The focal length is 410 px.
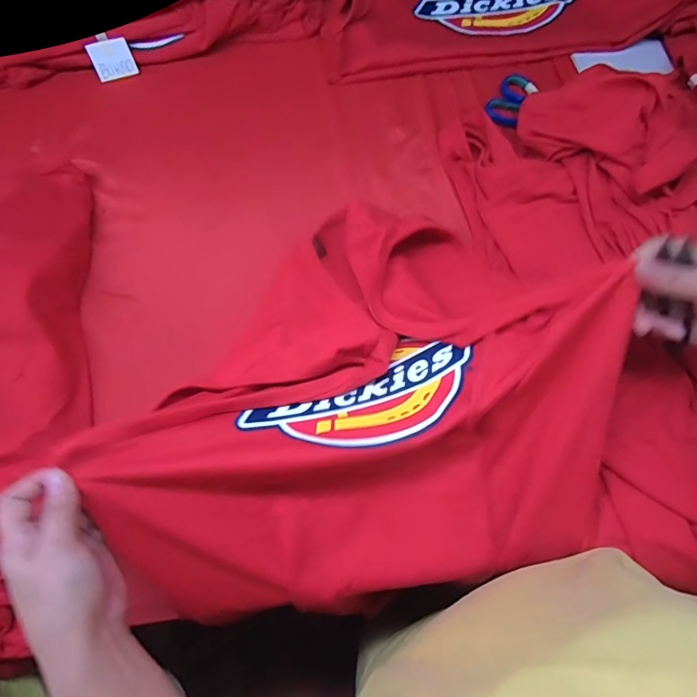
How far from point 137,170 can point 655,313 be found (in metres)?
0.591

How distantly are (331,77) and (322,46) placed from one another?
5.2cm

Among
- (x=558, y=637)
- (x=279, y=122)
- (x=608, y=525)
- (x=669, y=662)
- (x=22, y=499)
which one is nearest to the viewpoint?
(x=669, y=662)

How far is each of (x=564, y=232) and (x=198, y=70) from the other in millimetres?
533

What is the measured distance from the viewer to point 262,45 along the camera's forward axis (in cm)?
58.9

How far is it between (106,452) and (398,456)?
24.4 centimetres

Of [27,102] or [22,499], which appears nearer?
[22,499]

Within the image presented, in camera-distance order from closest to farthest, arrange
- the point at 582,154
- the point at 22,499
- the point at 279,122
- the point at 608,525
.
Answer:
the point at 22,499
the point at 608,525
the point at 582,154
the point at 279,122

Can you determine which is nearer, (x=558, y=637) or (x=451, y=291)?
(x=558, y=637)

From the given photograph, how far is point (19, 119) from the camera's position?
0.567 metres

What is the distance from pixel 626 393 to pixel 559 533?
5.73 inches

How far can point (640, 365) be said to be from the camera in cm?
39.2

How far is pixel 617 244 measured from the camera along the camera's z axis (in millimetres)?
414

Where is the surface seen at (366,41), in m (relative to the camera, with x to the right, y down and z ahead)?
(0.025, -0.418, 0.560)

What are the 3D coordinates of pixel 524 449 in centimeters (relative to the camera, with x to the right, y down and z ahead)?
(15.7, 9.0, 36.6)

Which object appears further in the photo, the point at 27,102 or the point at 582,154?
the point at 27,102

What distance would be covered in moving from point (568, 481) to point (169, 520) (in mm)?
337

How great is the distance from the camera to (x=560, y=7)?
579mm

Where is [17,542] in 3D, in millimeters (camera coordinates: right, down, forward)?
(-217, 128, 270)

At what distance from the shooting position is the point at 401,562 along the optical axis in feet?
1.288

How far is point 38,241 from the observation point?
0.445 meters

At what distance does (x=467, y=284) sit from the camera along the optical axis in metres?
0.445

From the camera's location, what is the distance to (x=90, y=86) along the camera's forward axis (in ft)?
1.891
